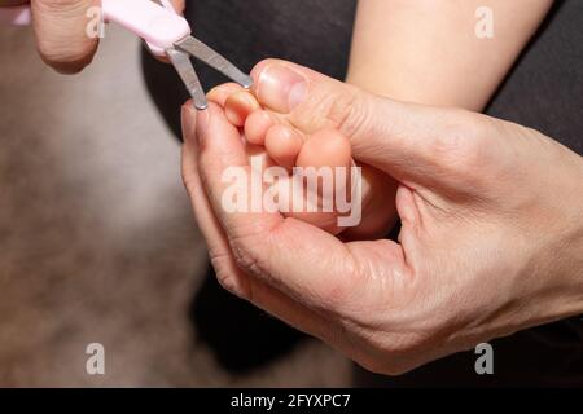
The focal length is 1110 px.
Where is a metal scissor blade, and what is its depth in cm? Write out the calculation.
Pixel: (214, 60)
Opposite edges: (179, 40), (251, 83)
Size in the image = √((251 − 179)² + (83 − 40)²) = 84 px
Physical size ≈ 2.5 cm
Distance from the camera = focal length × physical size ÷ size in the image = 1110 × 2.5 ÷ 84 = 33.0 cm
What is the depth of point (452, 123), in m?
0.327
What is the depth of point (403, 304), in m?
0.337
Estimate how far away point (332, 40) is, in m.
0.402
